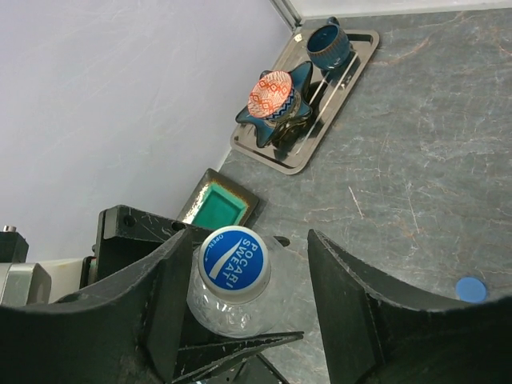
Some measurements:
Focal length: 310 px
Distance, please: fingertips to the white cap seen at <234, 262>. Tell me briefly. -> Looks like 2.6cm.
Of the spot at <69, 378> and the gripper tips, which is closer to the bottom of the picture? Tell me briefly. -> The spot at <69, 378> is closer to the bottom edge than the gripper tips.
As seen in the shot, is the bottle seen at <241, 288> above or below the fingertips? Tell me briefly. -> In the shot, the bottle seen at <241, 288> is below the fingertips.
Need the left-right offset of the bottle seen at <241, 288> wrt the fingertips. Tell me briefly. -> 0.3cm left, more or less.
